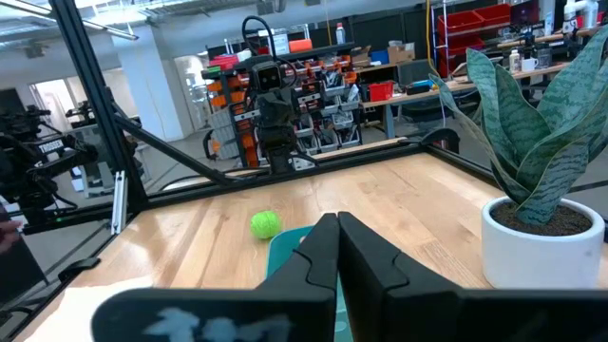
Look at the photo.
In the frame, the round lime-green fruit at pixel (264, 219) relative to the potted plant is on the left.
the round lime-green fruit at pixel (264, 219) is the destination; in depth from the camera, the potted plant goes farther
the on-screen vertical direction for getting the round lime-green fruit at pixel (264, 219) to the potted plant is up
